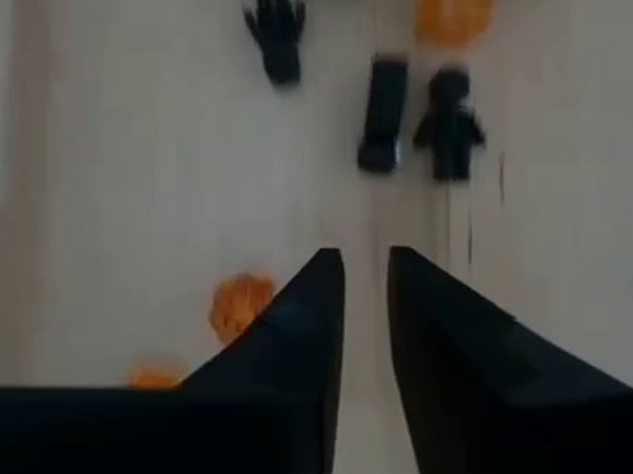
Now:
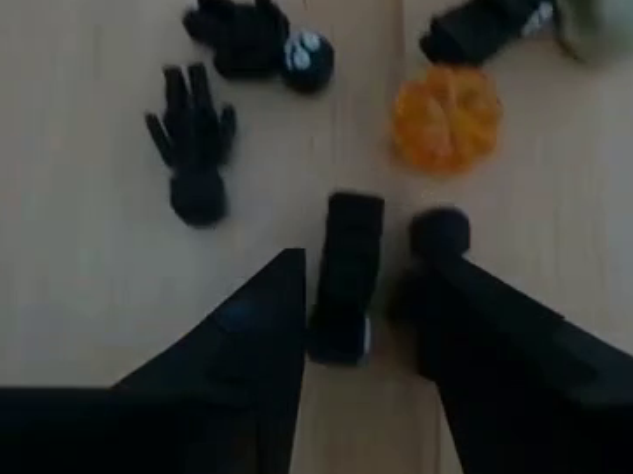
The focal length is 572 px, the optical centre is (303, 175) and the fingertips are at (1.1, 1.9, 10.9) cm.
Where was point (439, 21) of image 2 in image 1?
out of view
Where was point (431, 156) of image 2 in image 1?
[442, 32]
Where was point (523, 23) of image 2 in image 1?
out of view
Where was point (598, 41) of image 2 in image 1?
out of view
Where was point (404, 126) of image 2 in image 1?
[424, 12]
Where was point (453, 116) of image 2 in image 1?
[458, 2]
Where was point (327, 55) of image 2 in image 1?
out of view
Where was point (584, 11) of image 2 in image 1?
out of view
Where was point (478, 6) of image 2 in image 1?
out of view
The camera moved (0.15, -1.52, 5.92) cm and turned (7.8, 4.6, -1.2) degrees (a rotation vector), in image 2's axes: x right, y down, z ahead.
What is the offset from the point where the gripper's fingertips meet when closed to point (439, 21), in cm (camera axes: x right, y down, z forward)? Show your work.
Match in image 1: out of view, so can't triangulate
Estimated depth ≈ 12.4 cm
Right of the camera = (x - centre x) * depth / focal length = (439 - 303) * 12.4 / 572 = 2.9 cm
Down from the camera = (y - centre y) * depth / focal length = (21 - 175) * 12.4 / 572 = -3.3 cm
From the fingertips = (right, down, depth) - fingertips = (2.9, -3.3, 12.4) - (1.1, 1.9, 10.9) = (1.8, -5.2, 1.5) cm
Would closing now pinch that exact spot? no
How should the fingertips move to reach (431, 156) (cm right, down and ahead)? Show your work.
Match in image 1: (442, 32)
Lens distortion: small
With the camera's turn undone = (442, 32) rotated by (-7.8, -4.6, 1.2) degrees = (393, 116)
Disparity in y = 116 - 156 = -40 px
Pixels from centre = 116 - 175 = -59 px
Depth = (focal length * move down - pixels from centre * move ahead) / disparity = (572 * (-1.52) - (-59) * 5.92) / (-40) = (-869.44 - (-349.28)) / (-40) = -520.16 / (-40) = 13.0 cm
Right of the camera = (x - centre x) * depth / focal length = (431 - 303) * 13.0 / 572 = 2.9 cm
Down from the camera = (y - centre y) * depth / focal length = (156 - 175) * 13.0 / 572 = -0.4 cm
From the fingertips = (right, down, depth) - fingertips = (2.9, -0.4, 13.0) - (1.1, 1.9, 10.9) = (1.8, -2.3, 2.1) cm
Would closing now pinch that exact spot? no
